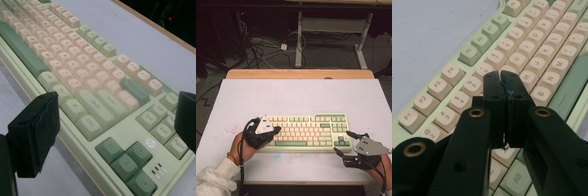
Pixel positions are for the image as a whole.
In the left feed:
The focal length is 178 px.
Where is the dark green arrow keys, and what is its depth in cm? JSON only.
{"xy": [126, 161], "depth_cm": 14.6}
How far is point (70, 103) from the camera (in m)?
0.174
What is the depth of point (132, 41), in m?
0.381
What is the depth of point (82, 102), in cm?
18.2
